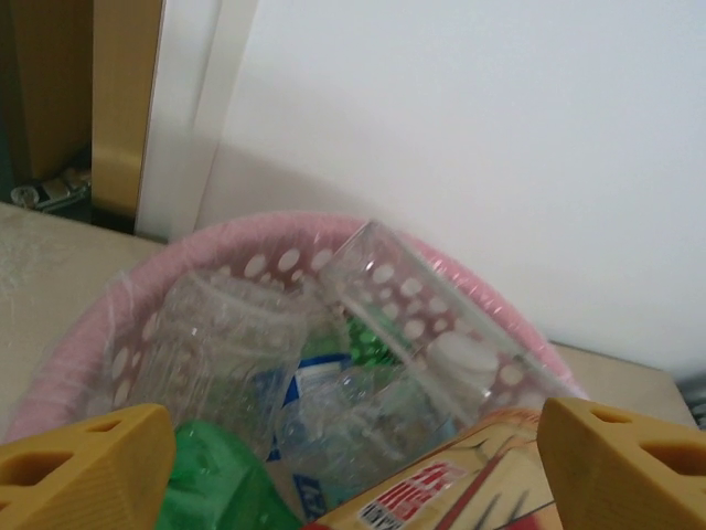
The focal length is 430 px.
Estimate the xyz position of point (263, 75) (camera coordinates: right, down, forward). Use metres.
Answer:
(-0.073, -0.159, 0.365)

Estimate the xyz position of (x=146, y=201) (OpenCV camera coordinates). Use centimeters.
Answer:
(-22.2, -6.6, 46.9)

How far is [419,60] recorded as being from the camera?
353mm

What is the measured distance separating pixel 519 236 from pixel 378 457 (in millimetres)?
429

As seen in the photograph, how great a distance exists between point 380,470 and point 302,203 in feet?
1.199

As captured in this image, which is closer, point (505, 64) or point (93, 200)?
point (505, 64)

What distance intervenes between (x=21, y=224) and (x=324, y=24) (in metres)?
0.352

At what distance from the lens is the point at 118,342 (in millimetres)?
152

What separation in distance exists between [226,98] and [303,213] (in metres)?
0.209

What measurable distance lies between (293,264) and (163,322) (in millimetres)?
86

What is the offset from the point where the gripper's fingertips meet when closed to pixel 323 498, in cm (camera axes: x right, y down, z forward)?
(-0.9, 4.5, 5.0)

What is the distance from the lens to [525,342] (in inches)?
9.88

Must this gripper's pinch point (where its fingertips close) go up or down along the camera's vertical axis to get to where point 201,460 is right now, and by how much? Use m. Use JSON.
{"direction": "down", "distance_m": 0.020}

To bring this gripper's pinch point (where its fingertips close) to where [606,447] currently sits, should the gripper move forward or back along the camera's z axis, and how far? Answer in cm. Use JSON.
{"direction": "back", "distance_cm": 2.4}

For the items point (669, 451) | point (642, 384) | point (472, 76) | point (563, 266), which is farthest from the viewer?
point (642, 384)

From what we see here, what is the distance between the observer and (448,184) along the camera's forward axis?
0.453 metres

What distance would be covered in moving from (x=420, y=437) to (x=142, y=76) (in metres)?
0.357

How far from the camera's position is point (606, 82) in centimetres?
36.6

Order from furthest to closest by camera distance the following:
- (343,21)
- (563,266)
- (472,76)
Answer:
1. (563,266)
2. (472,76)
3. (343,21)

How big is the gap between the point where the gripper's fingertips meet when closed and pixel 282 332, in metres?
0.084

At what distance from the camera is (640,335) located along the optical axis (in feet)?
2.254

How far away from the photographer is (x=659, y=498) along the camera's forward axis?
0.058m

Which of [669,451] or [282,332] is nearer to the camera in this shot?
[669,451]

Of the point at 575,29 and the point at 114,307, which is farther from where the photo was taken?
the point at 575,29

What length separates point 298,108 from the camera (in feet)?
1.273

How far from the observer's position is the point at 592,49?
345mm

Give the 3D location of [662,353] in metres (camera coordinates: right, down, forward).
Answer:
(0.541, 0.158, 0.732)
